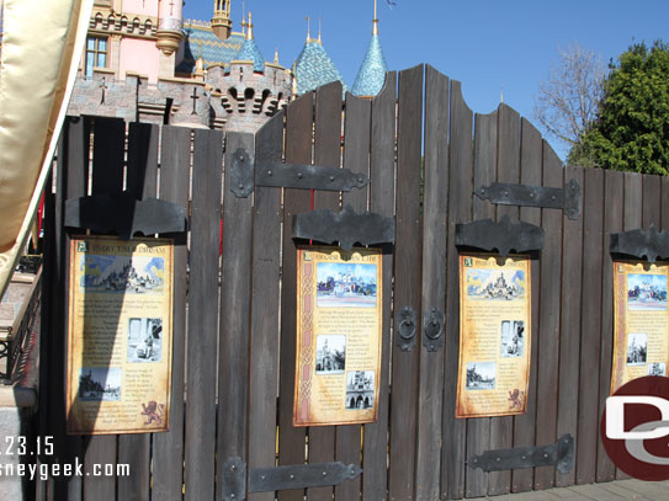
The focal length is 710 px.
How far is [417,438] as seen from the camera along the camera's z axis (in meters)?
5.07

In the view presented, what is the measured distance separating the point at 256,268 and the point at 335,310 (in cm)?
60

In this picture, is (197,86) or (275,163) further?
(197,86)

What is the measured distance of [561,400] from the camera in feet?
18.3

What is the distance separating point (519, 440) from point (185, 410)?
258 cm

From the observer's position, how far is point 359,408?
15.9 feet

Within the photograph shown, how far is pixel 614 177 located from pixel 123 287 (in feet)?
13.0

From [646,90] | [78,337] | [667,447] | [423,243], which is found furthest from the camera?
[646,90]

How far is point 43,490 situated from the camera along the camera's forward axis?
4179 mm

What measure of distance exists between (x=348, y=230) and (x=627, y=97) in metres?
34.5

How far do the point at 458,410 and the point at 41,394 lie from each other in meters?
2.84

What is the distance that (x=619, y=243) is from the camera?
567 cm

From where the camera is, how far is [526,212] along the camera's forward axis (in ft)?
17.8

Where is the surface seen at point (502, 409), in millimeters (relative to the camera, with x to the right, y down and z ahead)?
(1260, 1195, 5351)

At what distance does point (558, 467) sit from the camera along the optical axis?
556 cm

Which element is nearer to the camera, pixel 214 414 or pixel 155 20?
pixel 214 414

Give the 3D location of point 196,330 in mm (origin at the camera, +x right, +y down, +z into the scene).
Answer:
(-857, 497, 4445)

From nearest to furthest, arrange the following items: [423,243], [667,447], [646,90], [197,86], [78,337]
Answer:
1. [78,337]
2. [423,243]
3. [667,447]
4. [197,86]
5. [646,90]

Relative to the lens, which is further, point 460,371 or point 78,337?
point 460,371

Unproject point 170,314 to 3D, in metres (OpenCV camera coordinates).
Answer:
(-1.00, 0.39, 4.37)

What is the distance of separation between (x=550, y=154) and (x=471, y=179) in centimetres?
78

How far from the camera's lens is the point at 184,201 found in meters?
4.41

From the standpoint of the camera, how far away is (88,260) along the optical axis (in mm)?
4191
